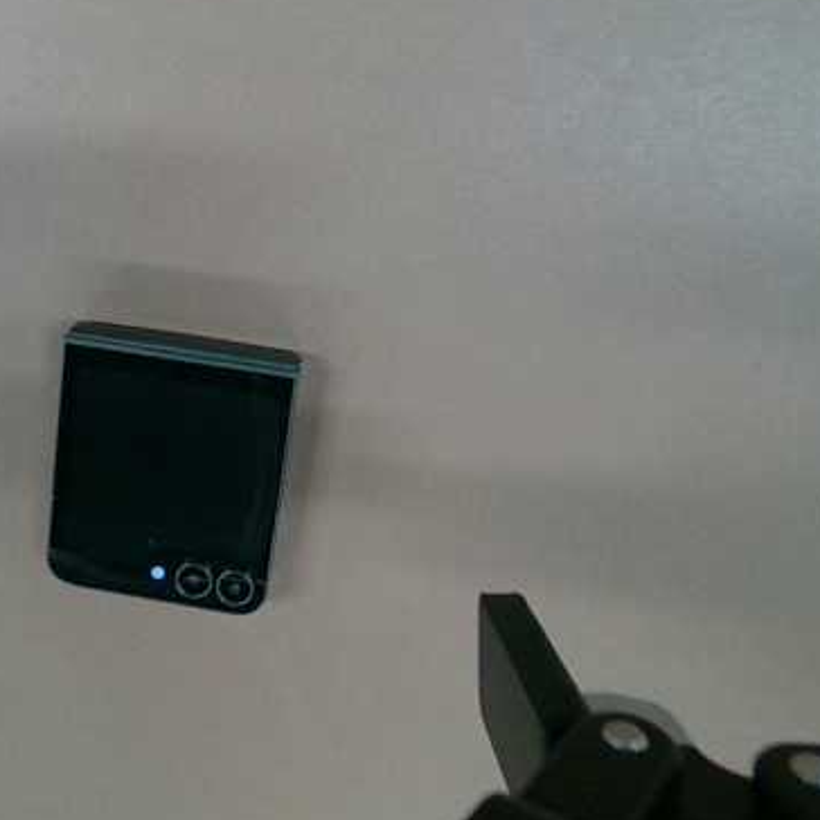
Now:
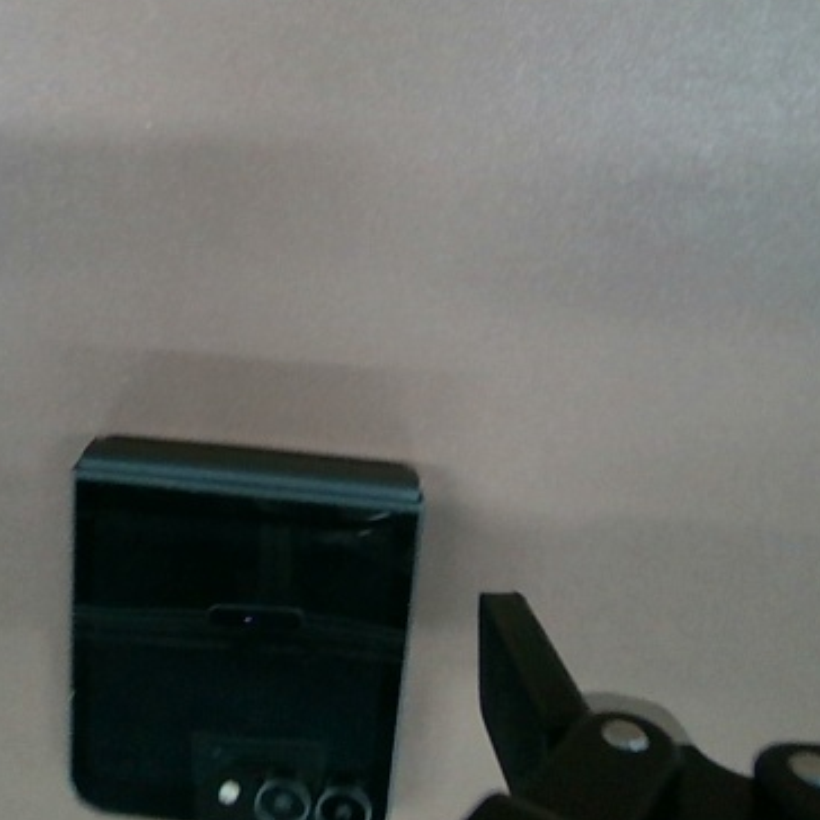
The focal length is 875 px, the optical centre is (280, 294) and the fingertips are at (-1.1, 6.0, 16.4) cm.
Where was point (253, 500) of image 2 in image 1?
[187, 364]
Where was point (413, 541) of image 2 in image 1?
[290, 399]
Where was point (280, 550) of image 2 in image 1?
[203, 401]
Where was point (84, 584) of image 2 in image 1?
[66, 419]
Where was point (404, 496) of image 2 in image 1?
[288, 368]
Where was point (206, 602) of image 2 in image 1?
[152, 436]
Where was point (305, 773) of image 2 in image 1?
[211, 560]
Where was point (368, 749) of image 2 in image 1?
[254, 546]
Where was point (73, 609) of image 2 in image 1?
[57, 436]
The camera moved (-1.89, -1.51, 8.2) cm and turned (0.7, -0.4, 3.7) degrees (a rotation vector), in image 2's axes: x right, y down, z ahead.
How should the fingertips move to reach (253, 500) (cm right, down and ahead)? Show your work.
Match in image 1: (187, 364)
Lens distortion: small
Without the rotation = (187, 364) rotated by (-0.7, 0.4, -3.7) degrees = (198, 380)
Shift in y = 380 - 500 = -120 px
Pixels from centre = 380 - 294 = 86 px
Depth = (focal length * move down - pixels from centre * move ahead) / shift = (875 * (-1.51) - 86 * 8.2) / (-120) = (-1321.25 - 705.2) / (-120) = -2026.45 / (-120) = 16.9 cm
Right of the camera = (x - centre x) * depth / focal length = (253 - 280) * 16.9 / 875 = -0.5 cm
Down from the camera = (y - centre y) * depth / focal length = (500 - 294) * 16.9 / 875 = 4.0 cm
From the fingertips = (right, down, depth) - fingertips = (-0.5, 4.0, 16.9) - (-1.1, 6.0, 16.4) = (0.6, -2.0, 0.5) cm
Between the fingers? no
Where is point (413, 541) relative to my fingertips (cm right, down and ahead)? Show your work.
Match in image 1: (290, 399)
Lens distortion: small
Without the rotation = (290, 399) rotated by (-0.7, 0.4, -3.7) degrees = (303, 409)
Shift in y = 409 - 541 = -132 px
Pixels from centre = 409 - 294 = 115 px
Depth = (focal length * move down - pixels from centre * move ahead) / shift = (875 * (-1.51) - 115 * 8.2) / (-132) = (-1321.25 - 943) / (-132) = -2264.25 / (-132) = 17.2 cm
Right of the camera = (x - centre x) * depth / focal length = (413 - 280) * 17.2 / 875 = 2.6 cm
Down from the camera = (y - centre y) * depth / focal length = (541 - 294) * 17.2 / 875 = 4.9 cm
From the fingertips = (right, down, depth) - fingertips = (2.6, 4.9, 17.2) - (-1.1, 6.0, 16.4) = (3.7, -1.1, 0.8) cm
Between the fingers? maybe
